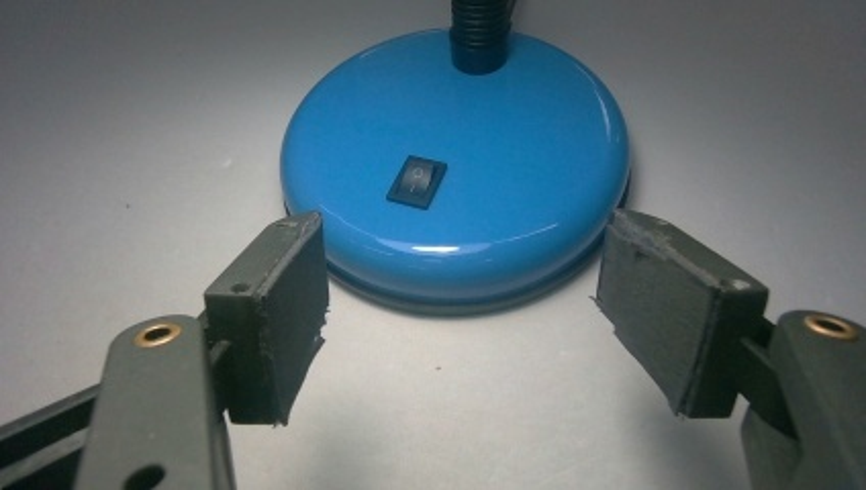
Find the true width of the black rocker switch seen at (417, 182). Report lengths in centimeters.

1.5 centimeters

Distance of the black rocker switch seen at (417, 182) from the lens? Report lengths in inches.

6.1 inches

